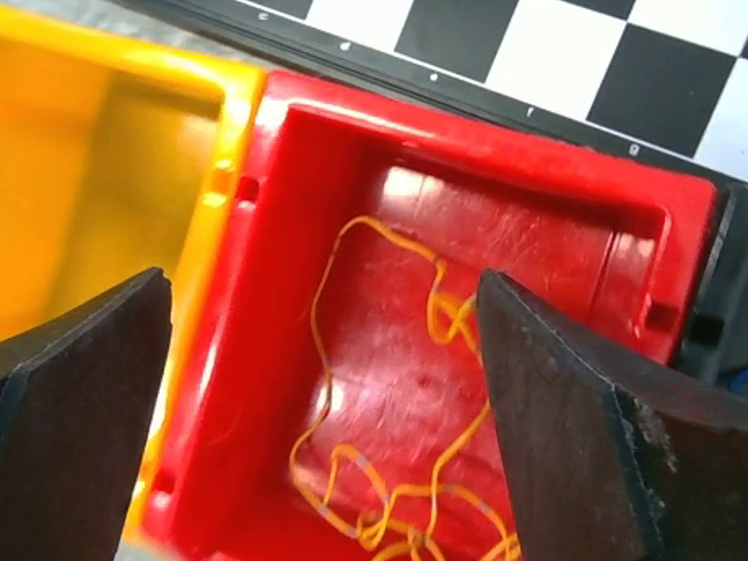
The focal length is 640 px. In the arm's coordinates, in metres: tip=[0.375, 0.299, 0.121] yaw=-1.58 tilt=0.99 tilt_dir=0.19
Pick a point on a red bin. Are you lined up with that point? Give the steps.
Red bin: at (462, 152)
Spot straight below the gripper: (411, 273)
Gap right in the picture ≈ 0.030 m
Gap up in the picture ≈ 0.033 m
Picture right, in the arm's axes = (cos(yaw), sin(yaw)) = (cos(-1.58), sin(-1.58)) = (-0.009, -1.000)
Picture up, in the arm's axes = (-sin(yaw), cos(yaw)) = (1.000, -0.009)
Move = gap right × picture right + gap up × picture up = 0.030 × (-0.009, -1.000) + 0.033 × (1.000, -0.009) = (0.033, -0.030) m
New position = tip + move = (0.375, 0.299) + (0.033, -0.030) = (0.408, 0.269) m
Length of the move = √(0.033² + (-0.030)²) = 0.045 m
Lined up (within 0.02 m)? 0.045 ≥ 0.02, so no
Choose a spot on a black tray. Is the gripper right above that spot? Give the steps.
Black tray: at (717, 288)
Spot straight below the gripper: (411, 273)
Gap right in the picture ≈ 0.088 m
Gap up in the picture ≈ -0.001 m
Picture right, in the arm's axes = (cos(yaw), sin(yaw)) = (cos(-1.58), sin(-1.58)) = (-0.009, -1.000)
Picture up, in the arm's axes = (-sin(yaw), cos(yaw)) = (1.000, -0.009)
Move = gap right × picture right + gap up × picture up = 0.088 × (-0.009, -1.000) + (-0.001) × (1.000, -0.009) = (-0.002, -0.088) m
New position = tip + move = (0.375, 0.299) + (-0.002, -0.088) = (0.373, 0.211) m
Length of the move = √((-0.002)² + (-0.088)²) = 0.088 m
Lined up (within 0.02 m)? 0.088 ≥ 0.02, so no
